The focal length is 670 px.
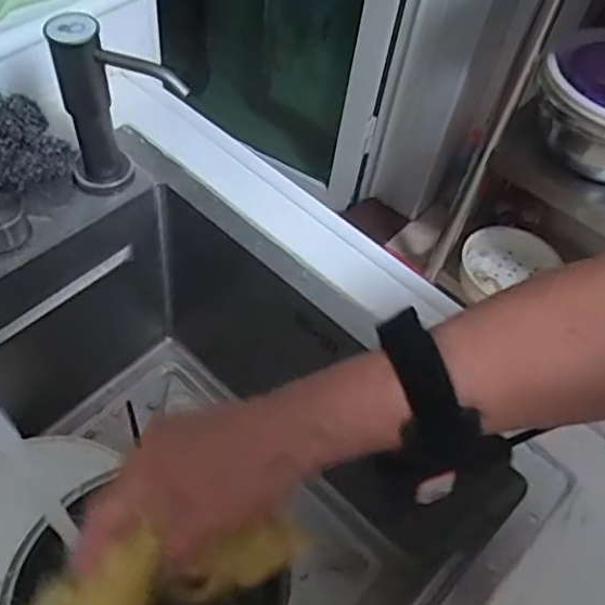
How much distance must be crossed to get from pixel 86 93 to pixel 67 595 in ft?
1.069

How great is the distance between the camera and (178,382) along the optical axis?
0.693 m

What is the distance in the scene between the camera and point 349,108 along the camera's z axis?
5.255 ft

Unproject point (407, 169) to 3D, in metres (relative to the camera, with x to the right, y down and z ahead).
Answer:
(0.266, -0.340, 1.726)

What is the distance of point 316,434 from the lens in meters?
0.306

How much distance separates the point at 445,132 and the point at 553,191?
0.409m

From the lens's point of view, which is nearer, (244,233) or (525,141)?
(244,233)

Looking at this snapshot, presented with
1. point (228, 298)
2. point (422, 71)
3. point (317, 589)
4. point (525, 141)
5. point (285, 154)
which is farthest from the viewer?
point (285, 154)

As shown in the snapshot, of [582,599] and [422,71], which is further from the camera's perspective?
[422,71]

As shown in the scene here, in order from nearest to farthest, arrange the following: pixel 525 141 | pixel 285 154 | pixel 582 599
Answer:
1. pixel 582 599
2. pixel 525 141
3. pixel 285 154

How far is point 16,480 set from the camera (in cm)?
57.9

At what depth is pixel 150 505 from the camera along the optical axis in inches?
12.94

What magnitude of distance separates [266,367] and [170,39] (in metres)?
1.848

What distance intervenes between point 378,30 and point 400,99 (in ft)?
0.661

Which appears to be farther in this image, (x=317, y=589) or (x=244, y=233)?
(x=317, y=589)

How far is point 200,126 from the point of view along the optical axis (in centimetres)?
58.8

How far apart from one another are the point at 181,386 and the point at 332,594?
0.804ft

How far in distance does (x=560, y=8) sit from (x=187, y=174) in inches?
30.82

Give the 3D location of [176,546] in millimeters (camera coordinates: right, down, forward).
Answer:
(-62, 120, 332)

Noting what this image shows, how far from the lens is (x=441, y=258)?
1531 millimetres

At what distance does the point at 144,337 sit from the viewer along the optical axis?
0.714m

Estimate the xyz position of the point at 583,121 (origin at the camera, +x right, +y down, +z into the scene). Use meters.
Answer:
(0.454, -0.292, 1.102)

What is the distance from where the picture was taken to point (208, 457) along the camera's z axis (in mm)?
317
